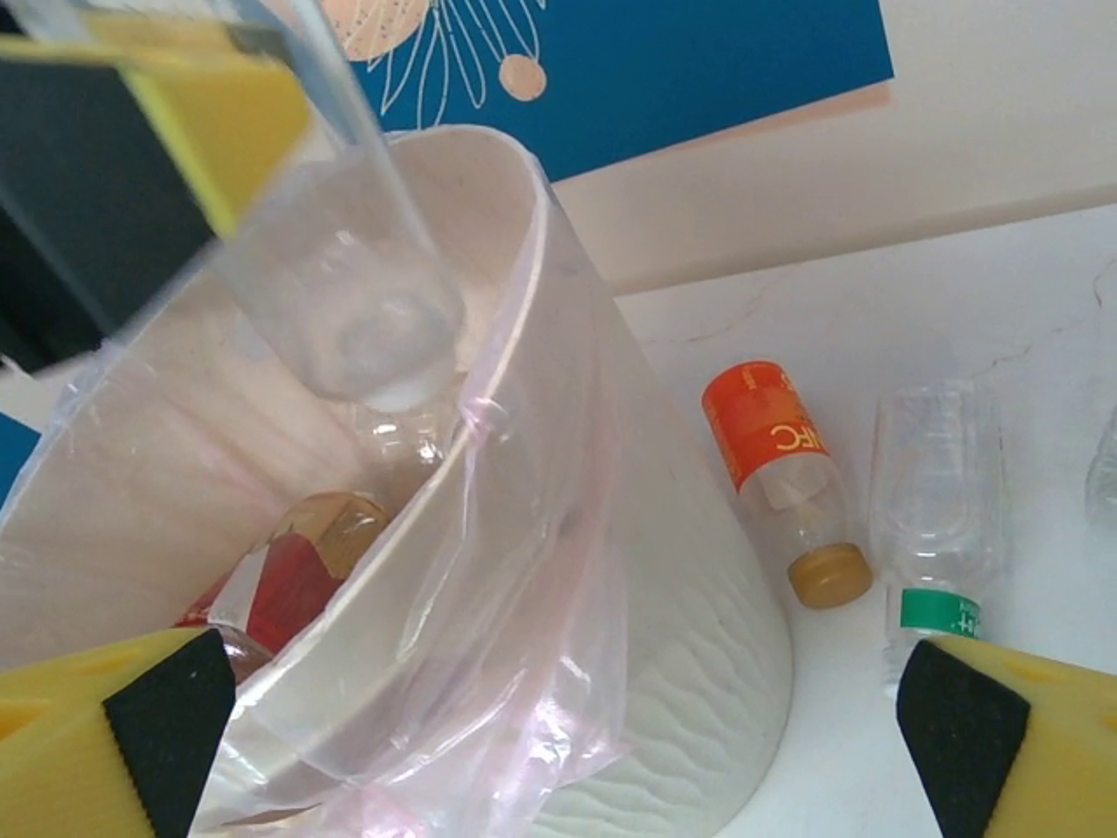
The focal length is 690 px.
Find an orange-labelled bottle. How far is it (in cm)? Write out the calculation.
Position in the image: (777, 472)
Opposite edges: (743, 364), (831, 608)
Apparent size = √((831 − 743)² + (608 − 364)²) = 259 px
Physical size ≈ 15.3 cm
Distance from the camera = focal length × physical size ÷ apparent size = 690 × 15.3 ÷ 259 = 40.8 cm
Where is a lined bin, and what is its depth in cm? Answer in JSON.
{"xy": [664, 699], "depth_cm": 24.9}
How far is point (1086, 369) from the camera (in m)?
0.381
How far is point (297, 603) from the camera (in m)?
0.251
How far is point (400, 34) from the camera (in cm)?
48.5
